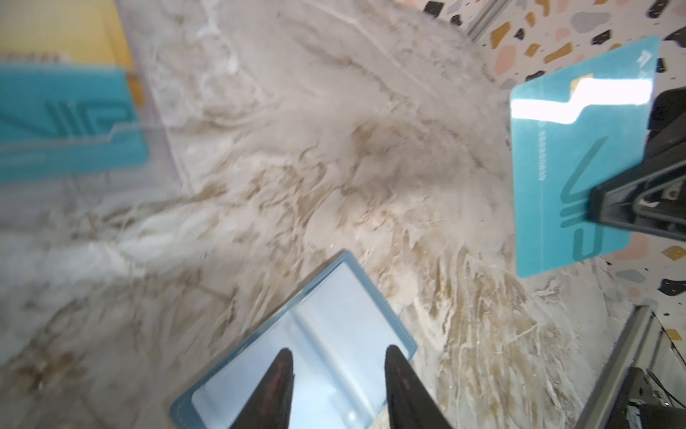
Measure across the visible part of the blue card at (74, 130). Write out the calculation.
Real span ≈ 5.8 cm
Endpoints: (74, 66), (74, 173)
Span in the image = 173 - 66 = 107 px
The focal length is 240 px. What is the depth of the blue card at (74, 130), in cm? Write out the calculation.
Depth = focal length × real span / span in the image = 240 × 5.8 / 107 = 13.0 cm
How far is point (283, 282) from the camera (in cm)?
19.0
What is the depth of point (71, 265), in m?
0.14
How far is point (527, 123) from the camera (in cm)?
9.8
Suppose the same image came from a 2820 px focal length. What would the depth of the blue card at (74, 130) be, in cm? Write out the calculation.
Depth = focal length × real span / span in the image = 2820 × 5.8 / 107 = 152.9 cm
